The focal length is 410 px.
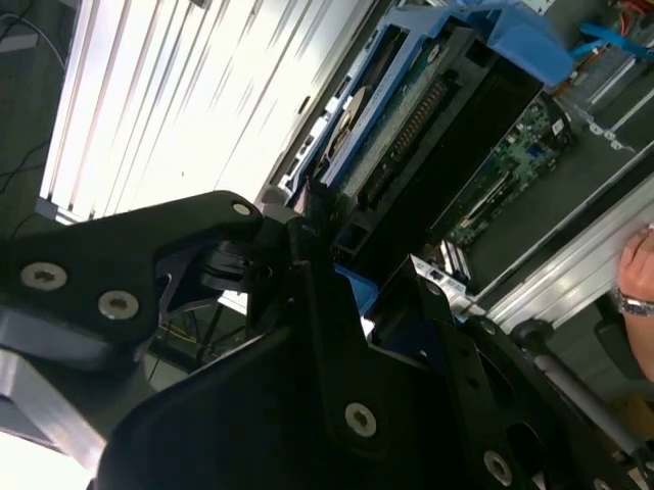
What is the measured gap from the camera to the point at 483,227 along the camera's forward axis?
68.2 cm

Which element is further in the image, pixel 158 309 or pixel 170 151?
pixel 170 151

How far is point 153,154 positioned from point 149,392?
69.1cm

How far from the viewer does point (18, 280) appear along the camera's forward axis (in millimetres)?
65

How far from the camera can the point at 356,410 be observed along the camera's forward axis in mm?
68

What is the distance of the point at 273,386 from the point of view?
7.3cm

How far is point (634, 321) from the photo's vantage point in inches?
30.39

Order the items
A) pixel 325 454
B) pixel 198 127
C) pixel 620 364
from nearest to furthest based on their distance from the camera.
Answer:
pixel 325 454 → pixel 198 127 → pixel 620 364

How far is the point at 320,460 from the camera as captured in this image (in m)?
0.062

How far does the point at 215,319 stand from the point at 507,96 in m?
1.921

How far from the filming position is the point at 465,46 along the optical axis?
103 millimetres

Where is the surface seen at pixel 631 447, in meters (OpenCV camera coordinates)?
(0.552, 0.373, 0.724)

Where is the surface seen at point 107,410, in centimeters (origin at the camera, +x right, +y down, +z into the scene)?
(-3.5, 2.7, 6.4)

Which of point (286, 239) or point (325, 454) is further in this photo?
point (286, 239)

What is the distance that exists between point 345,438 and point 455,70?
0.305 ft

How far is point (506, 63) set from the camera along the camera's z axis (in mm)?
103

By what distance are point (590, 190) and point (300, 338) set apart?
1.733ft

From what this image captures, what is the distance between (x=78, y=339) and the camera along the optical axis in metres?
0.063

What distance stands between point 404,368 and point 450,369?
0.010 m

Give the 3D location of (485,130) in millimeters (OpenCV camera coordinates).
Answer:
(44, -31, 111)

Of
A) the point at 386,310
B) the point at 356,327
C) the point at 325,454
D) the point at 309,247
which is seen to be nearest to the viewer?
the point at 325,454

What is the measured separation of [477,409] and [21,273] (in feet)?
0.287

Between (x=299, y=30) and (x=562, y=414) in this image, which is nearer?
(x=562, y=414)
